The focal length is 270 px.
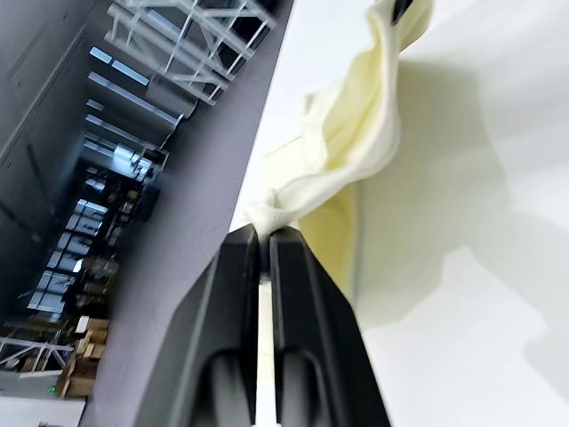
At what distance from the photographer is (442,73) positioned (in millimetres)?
244

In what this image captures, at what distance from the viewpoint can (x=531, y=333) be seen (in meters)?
0.132

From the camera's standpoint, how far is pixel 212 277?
6.6cm

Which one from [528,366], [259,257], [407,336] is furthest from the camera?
[407,336]

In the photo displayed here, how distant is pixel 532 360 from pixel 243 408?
148 mm

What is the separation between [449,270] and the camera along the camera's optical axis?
176 mm

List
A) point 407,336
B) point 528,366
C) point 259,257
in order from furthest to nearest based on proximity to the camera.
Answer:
point 407,336
point 528,366
point 259,257

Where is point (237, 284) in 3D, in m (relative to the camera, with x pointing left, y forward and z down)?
(0.011, 0.065, 0.014)

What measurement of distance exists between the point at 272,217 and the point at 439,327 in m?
0.145

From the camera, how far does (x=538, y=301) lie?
0.135 meters

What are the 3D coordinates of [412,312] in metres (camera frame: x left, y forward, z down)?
(-0.090, 0.185, 0.061)

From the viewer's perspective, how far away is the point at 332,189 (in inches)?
3.99

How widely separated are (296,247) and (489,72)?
238mm

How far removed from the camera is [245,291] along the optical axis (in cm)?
6.3

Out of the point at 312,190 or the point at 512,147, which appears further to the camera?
the point at 512,147

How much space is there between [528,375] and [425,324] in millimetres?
55

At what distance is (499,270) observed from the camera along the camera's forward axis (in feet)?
0.503

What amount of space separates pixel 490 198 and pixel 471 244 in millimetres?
31

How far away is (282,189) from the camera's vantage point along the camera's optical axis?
3.93 inches

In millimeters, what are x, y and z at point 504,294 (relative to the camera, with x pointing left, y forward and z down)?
(-122, 147, 38)

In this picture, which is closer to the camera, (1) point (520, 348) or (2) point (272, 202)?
(2) point (272, 202)

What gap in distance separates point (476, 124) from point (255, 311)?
0.733ft
